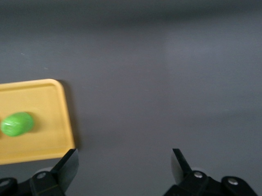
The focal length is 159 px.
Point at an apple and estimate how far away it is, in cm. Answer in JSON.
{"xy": [17, 123], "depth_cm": 47.6}
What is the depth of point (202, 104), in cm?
55.0
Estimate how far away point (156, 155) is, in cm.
57.7
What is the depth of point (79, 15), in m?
0.487
